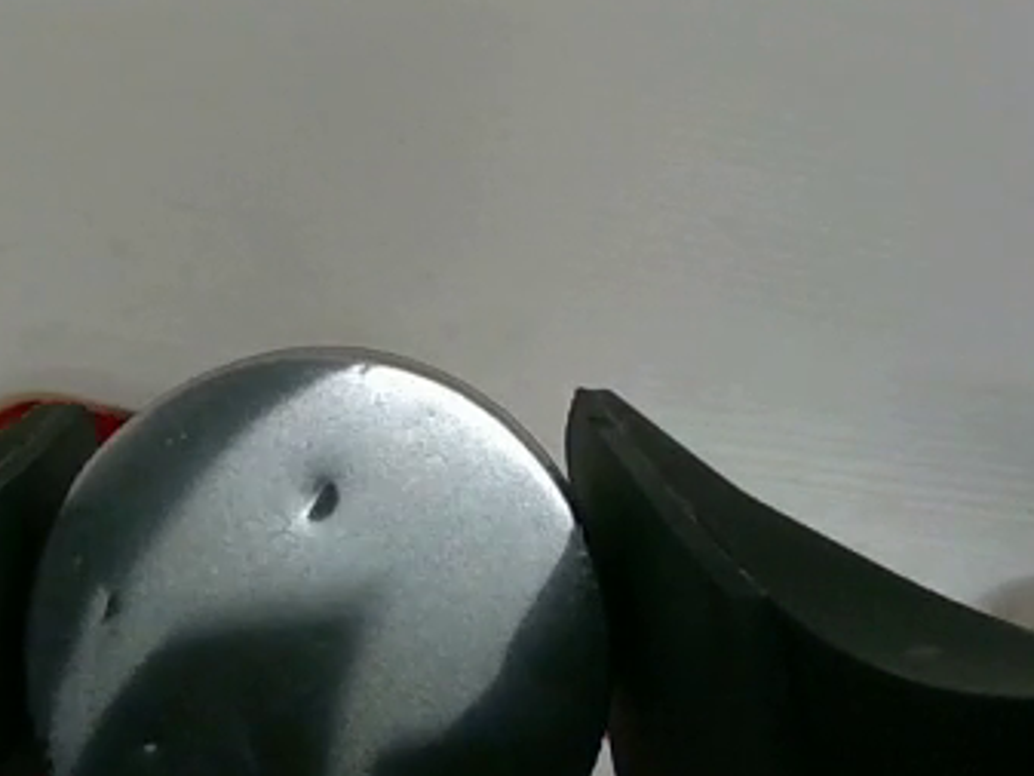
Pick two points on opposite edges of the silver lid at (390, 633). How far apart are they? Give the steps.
True size ~ 5.2 cm
Edge pixels: (44, 739), (590, 573)
Apparent size = sqrt((590 - 44)**2 + (739 - 573)**2) = 571 px
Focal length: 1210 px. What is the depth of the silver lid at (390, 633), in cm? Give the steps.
Distance = focal length * true size / apparent size = 1210 * 5.2 / 571 = 11.0 cm
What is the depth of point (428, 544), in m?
0.112
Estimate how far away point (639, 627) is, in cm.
11.2
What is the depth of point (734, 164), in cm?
38.5
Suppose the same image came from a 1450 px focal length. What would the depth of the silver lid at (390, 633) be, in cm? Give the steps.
Distance = focal length * true size / apparent size = 1450 * 5.2 / 571 = 13.2 cm
